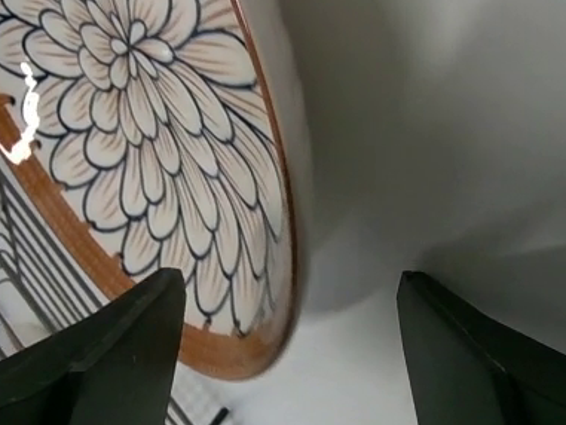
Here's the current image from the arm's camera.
If I'm looking through this camera, how far away is the surface at column 324, row 141?
0.143 m
How far do you reckon the surface at column 358, row 91 is from the surface at column 471, row 134?
0.028 m
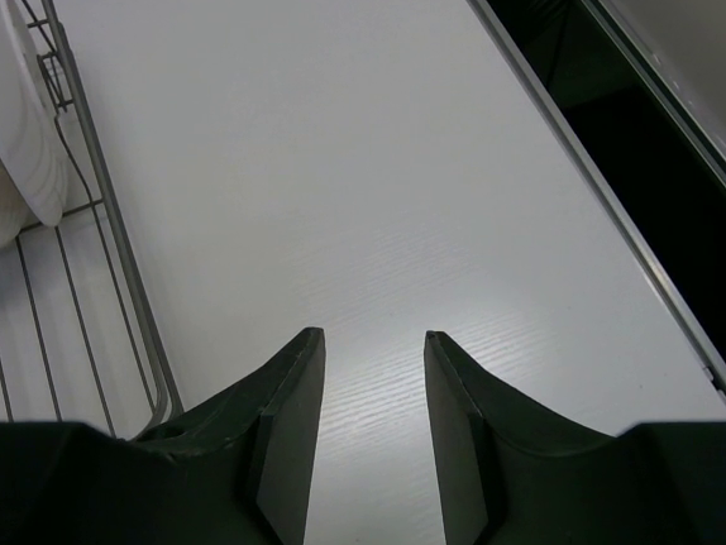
If I'm looking through this camera, how far away is the surface at column 481, row 311?
0.388 m
How far do you reckon the surface at column 648, row 309 is from the surface at column 588, row 60?
0.402 m
